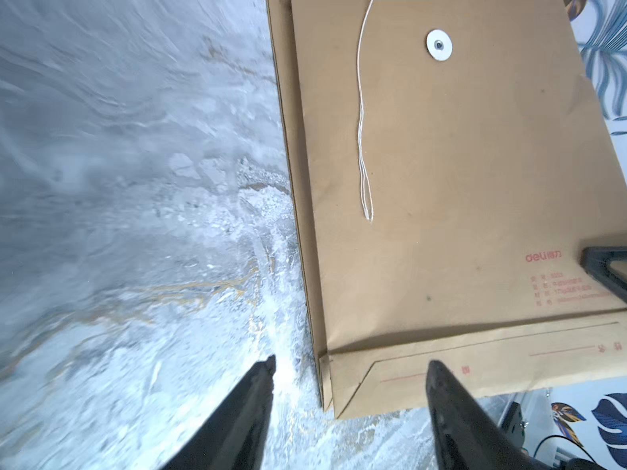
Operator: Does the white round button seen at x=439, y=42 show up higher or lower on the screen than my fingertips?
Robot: higher
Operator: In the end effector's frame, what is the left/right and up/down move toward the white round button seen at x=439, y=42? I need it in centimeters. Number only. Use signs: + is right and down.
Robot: 7.6, -11.6
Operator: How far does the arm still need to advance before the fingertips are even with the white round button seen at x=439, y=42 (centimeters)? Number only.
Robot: 20.6
